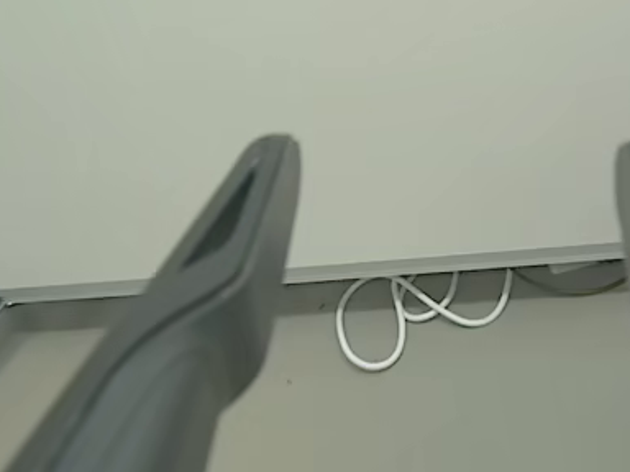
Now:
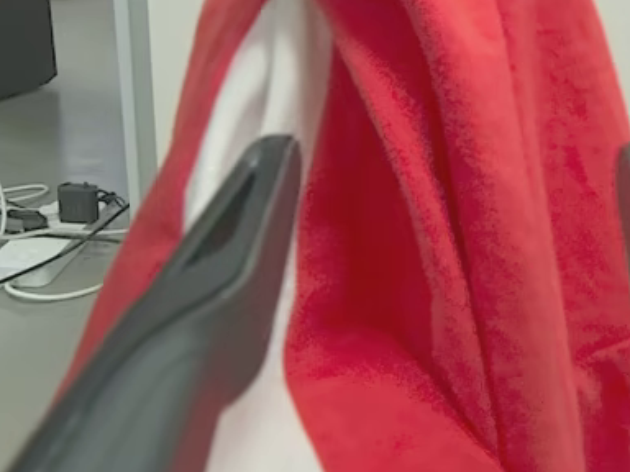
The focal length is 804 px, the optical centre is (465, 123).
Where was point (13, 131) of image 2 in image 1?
out of view
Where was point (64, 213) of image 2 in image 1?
out of view
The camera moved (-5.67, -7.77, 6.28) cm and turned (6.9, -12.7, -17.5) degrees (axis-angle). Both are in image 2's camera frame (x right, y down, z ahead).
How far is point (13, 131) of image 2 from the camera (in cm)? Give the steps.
Match in image 1: out of view, so can't triangulate
Depth ≈ 181.0 cm
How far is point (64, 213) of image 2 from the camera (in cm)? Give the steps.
Match in image 1: out of view, so can't triangulate
Depth ≈ 134.1 cm
